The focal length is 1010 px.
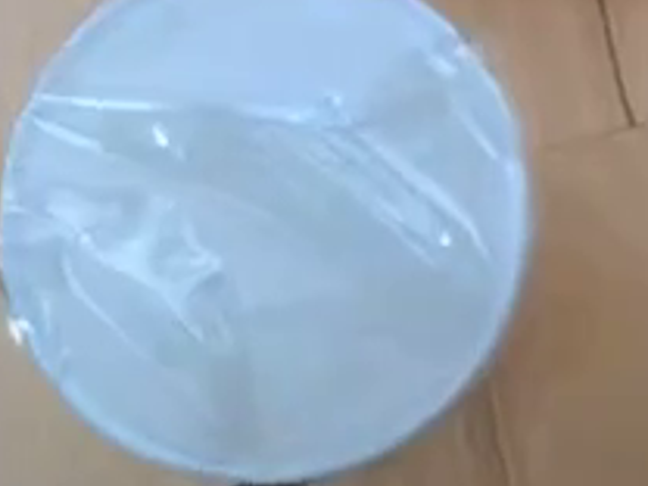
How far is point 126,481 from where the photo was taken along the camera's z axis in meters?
0.156

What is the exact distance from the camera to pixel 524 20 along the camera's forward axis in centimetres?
14.8

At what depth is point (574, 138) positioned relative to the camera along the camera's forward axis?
144 mm

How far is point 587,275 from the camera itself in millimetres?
141

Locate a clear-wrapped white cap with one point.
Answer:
(260, 213)

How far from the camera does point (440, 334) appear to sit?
8.6 centimetres

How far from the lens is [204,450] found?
0.287 ft

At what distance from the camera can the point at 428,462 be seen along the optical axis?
0.144 metres
